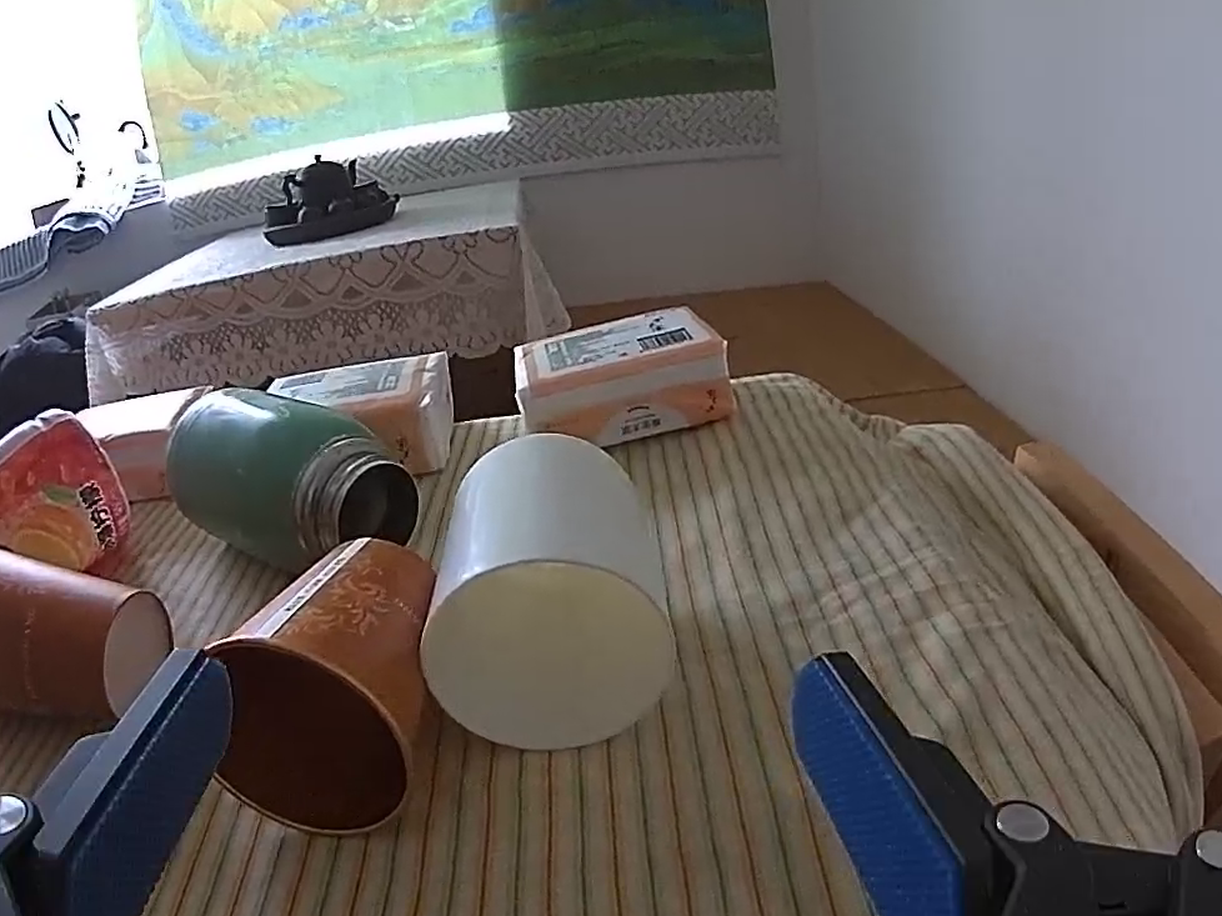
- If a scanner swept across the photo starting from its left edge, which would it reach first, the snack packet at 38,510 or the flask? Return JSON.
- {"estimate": "the snack packet"}
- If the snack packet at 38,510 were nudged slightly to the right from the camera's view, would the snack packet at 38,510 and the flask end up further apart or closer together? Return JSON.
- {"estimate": "closer together"}
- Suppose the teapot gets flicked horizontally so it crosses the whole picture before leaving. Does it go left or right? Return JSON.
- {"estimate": "right"}
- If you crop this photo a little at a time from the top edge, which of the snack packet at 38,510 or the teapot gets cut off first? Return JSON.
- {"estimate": "the teapot"}
